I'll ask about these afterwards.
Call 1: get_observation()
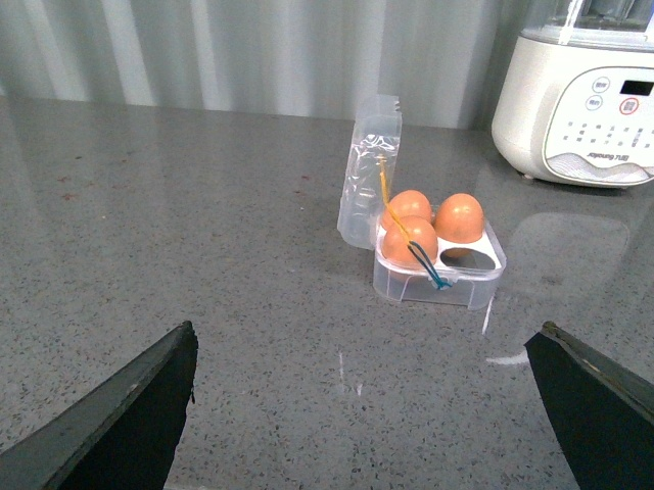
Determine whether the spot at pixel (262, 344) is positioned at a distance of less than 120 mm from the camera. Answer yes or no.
No.
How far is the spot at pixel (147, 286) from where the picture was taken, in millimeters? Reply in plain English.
The image puts the spot at pixel (147, 286) at a depth of 320 mm.
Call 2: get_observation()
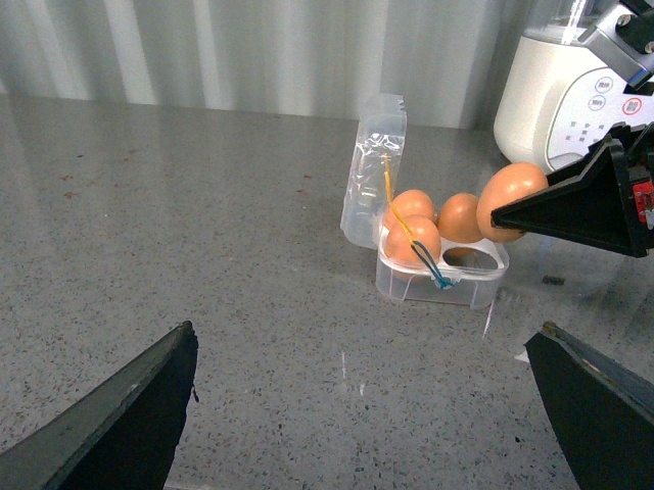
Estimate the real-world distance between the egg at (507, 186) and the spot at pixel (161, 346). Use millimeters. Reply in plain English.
As the crow flies, the egg at (507, 186) to the spot at pixel (161, 346) is 245 mm.
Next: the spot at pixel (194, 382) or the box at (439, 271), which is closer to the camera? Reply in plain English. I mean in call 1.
The nearer to the camera, of the spot at pixel (194, 382) and the box at (439, 271), is the spot at pixel (194, 382).
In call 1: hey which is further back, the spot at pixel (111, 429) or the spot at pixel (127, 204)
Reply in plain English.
As for the spot at pixel (111, 429) and the spot at pixel (127, 204), the farther away is the spot at pixel (127, 204).
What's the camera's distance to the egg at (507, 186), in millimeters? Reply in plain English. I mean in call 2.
Measured from the camera, the egg at (507, 186) is 267 mm away.
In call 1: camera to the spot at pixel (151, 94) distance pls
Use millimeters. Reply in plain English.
The depth of the spot at pixel (151, 94) is 766 mm.
